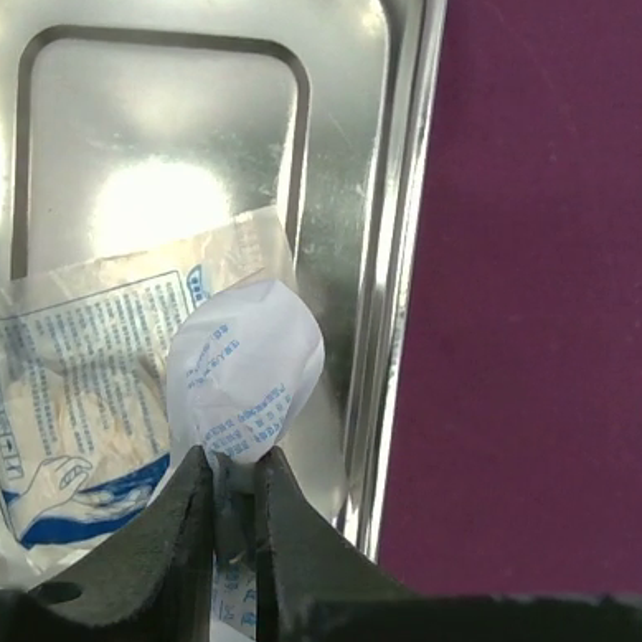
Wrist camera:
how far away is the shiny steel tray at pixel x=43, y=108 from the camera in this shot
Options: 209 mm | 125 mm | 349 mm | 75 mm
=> 209 mm
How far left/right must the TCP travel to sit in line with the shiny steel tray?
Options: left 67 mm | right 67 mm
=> left 67 mm
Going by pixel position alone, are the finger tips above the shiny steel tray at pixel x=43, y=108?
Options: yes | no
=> no
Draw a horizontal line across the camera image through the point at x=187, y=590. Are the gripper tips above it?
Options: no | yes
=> yes
